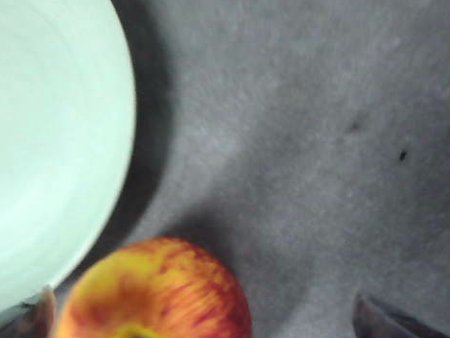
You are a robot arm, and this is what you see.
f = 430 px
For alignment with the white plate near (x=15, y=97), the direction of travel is left.
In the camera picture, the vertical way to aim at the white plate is up.
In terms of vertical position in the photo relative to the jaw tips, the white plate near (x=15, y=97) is further up.
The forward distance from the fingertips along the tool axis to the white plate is 9.7cm.
